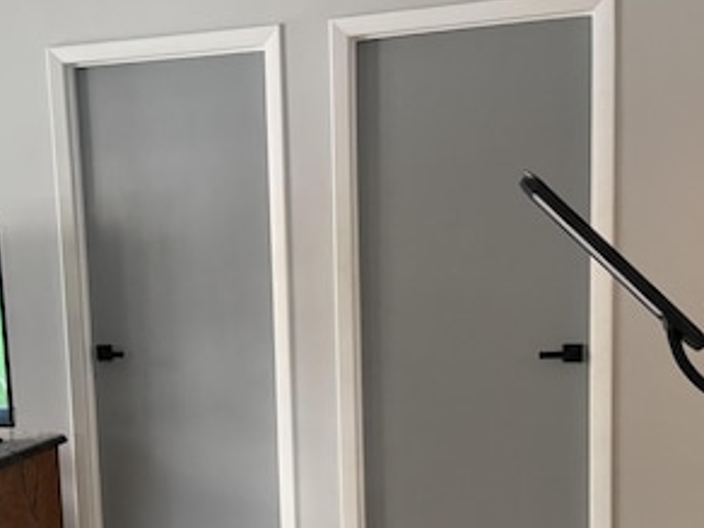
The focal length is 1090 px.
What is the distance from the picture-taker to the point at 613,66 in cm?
374

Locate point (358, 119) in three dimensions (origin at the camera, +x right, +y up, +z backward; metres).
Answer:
(0.02, 0.51, -4.00)

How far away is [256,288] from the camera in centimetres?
413

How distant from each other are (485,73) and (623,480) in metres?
1.47

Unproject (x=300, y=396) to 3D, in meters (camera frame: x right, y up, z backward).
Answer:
(-0.19, -0.50, -4.07)

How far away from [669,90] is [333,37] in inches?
44.6

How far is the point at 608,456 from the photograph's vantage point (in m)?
3.76

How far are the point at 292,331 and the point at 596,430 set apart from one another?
1.13m

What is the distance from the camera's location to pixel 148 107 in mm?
4224

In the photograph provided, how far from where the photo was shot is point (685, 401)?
3.70 m

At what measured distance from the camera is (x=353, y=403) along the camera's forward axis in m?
4.00

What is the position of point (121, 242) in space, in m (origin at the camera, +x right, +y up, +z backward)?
(-0.91, 0.09, -4.28)

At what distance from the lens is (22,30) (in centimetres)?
428

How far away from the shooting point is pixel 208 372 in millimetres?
4203

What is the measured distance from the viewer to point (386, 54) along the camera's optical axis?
3.98 m

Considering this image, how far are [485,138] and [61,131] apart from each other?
162cm

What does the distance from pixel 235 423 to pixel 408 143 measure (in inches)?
48.8

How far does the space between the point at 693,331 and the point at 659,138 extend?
7.72 feet
